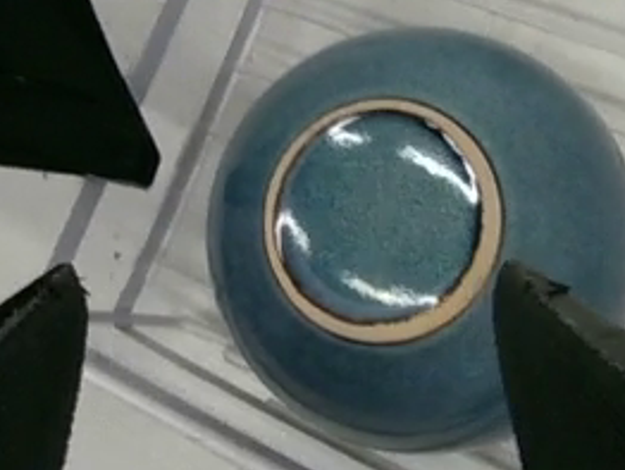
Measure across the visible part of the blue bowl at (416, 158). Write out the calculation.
Actual size ~ 12.2 cm
Opposite edges: (261, 378), (571, 88)
Size in pixels = sqrt((571 - 261)**2 + (378 - 88)**2) = 424 px
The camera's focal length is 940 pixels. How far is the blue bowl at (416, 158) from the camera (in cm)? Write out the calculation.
Distance from the camera = focal length * actual size / size in pixels = 940 * 12.2 / 424 = 27.0 cm
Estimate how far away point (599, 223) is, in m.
0.254
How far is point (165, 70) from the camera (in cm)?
41.1
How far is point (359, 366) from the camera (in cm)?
25.2
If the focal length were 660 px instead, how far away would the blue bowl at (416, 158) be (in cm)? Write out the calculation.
Distance from the camera = focal length * actual size / size in pixels = 660 * 12.2 / 424 = 19.0 cm
